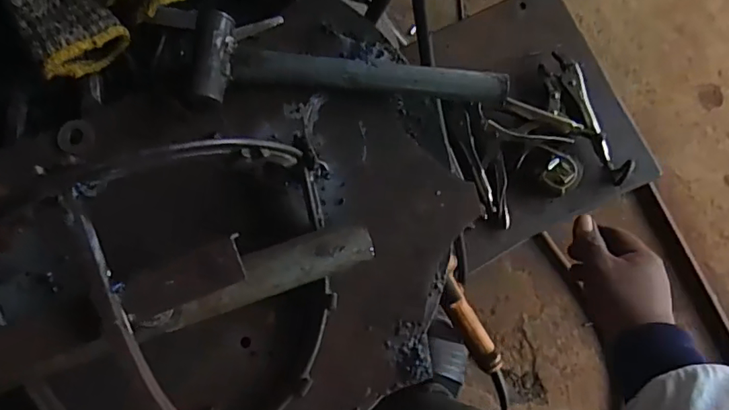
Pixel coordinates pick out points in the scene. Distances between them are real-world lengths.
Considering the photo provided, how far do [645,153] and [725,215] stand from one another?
75.8 cm

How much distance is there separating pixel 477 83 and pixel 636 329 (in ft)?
0.728

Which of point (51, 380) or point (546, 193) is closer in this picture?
point (51, 380)

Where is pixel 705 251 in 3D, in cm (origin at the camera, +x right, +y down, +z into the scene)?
(81.7, 11.2, 128.0)

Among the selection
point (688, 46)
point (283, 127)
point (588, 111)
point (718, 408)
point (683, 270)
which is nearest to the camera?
point (718, 408)

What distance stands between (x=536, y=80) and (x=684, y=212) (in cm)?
80.2

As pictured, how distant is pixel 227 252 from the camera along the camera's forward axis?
0.294 metres

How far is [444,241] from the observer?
0.406 metres

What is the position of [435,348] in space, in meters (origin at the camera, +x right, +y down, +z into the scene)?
(0.153, 0.310, 1.144)

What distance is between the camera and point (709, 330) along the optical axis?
1197 millimetres

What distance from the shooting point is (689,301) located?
121.7cm

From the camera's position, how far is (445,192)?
412 mm

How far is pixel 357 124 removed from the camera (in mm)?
423

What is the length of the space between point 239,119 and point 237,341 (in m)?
0.174

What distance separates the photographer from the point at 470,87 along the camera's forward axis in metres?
0.408

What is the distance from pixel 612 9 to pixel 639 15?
7.9 centimetres

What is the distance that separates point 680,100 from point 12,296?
1488 millimetres

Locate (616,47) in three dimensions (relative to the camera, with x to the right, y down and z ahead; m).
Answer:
(0.665, -0.417, 1.405)

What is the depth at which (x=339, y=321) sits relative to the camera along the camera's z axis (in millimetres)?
392

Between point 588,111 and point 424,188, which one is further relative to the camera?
point 588,111

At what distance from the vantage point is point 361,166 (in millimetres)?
417

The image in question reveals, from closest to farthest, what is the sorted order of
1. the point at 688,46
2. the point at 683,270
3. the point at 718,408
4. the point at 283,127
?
1. the point at 718,408
2. the point at 283,127
3. the point at 683,270
4. the point at 688,46

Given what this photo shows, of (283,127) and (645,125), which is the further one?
(645,125)
